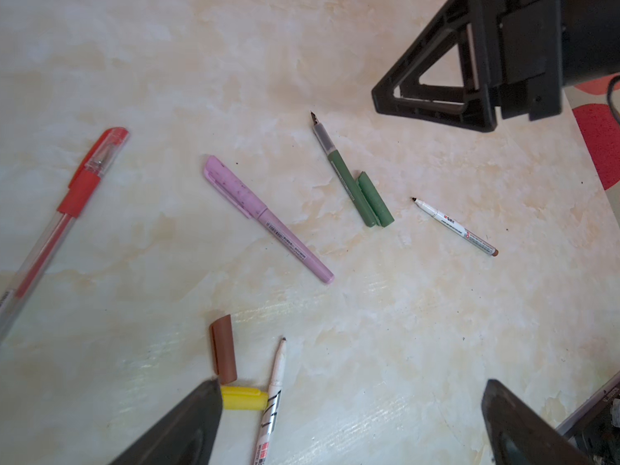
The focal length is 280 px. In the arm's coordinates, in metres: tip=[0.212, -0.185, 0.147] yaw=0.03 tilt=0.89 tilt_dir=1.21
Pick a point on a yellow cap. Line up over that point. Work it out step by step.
Yellow cap: pixel (242, 397)
Going straight down, the gripper lands at: (274, 363)
Gap right in the picture ~ -0.021 m
Gap up in the picture ~ -0.018 m
Picture right, in the arm's axes = (cos(yaw), sin(yaw)) = (cos(0.03), sin(0.03)) = (1.000, 0.030)
Picture up, in the arm's axes = (-sin(yaw), cos(yaw)) = (-0.030, 1.000)
Move = gap right * picture right + gap up * picture up = -0.021 * (1.000, 0.030) + (-0.018) * (-0.030, 1.000) = (-0.020, -0.019) m
New position = tip + move = (0.212, -0.185) + (-0.020, -0.019) = (0.192, -0.204) m
Distance to move = sqrt((-0.020)**2 + (-0.019)**2) = 0.028 m
Lined up before the move (within 0.02 m)? 0.028 >= 0.02, so no
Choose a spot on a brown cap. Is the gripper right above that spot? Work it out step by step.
Brown cap: pixel (223, 350)
Going straight down, the gripper lands at: (274, 363)
Gap right in the picture ~ -0.036 m
Gap up in the picture ~ 0.009 m
Picture right, in the arm's axes = (cos(yaw), sin(yaw)) = (cos(0.03), sin(0.03)) = (1.000, 0.030)
Picture up, in the arm's axes = (-sin(yaw), cos(yaw)) = (-0.030, 1.000)
Move = gap right * picture right + gap up * picture up = -0.036 * (1.000, 0.030) + 0.009 * (-0.030, 1.000) = (-0.036, 0.008) m
New position = tip + move = (0.212, -0.185) + (-0.036, 0.008) = (0.176, -0.177) m
Distance to move = sqrt((-0.036)**2 + 0.008**2) = 0.037 m
Lined up (within 0.02 m)? 0.037 >= 0.02, so no
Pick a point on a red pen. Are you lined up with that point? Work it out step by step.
Red pen: pixel (47, 232)
Going straight down, the gripper lands at: (274, 363)
Gap right in the picture ~ -0.147 m
Gap up in the picture ~ 0.077 m
Picture right, in the arm's axes = (cos(yaw), sin(yaw)) = (cos(0.03), sin(0.03)) = (1.000, 0.030)
Picture up, in the arm's axes = (-sin(yaw), cos(yaw)) = (-0.030, 1.000)
Move = gap right * picture right + gap up * picture up = -0.147 * (1.000, 0.030) + 0.077 * (-0.030, 1.000) = (-0.149, 0.073) m
New position = tip + move = (0.212, -0.185) + (-0.149, 0.073) = (0.063, -0.112) m
Distance to move = sqrt((-0.149)**2 + 0.073**2) = 0.166 m
Lined up (within 0.02 m)? 0.166 >= 0.02, so no
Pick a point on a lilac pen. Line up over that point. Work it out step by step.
Lilac pen: pixel (261, 215)
Going straight down, the gripper lands at: (274, 363)
Gap right in the picture ~ -0.020 m
Gap up in the picture ~ 0.106 m
Picture right, in the arm's axes = (cos(yaw), sin(yaw)) = (cos(0.03), sin(0.03)) = (1.000, 0.030)
Picture up, in the arm's axes = (-sin(yaw), cos(yaw)) = (-0.030, 1.000)
Move = gap right * picture right + gap up * picture up = -0.020 * (1.000, 0.030) + 0.106 * (-0.030, 1.000) = (-0.023, 0.105) m
New position = tip + move = (0.212, -0.185) + (-0.023, 0.105) = (0.189, -0.080) m
Distance to move = sqrt((-0.023)**2 + 0.105**2) = 0.107 m
Lined up before the move (within 0.02 m)? 0.107 >= 0.02, so no
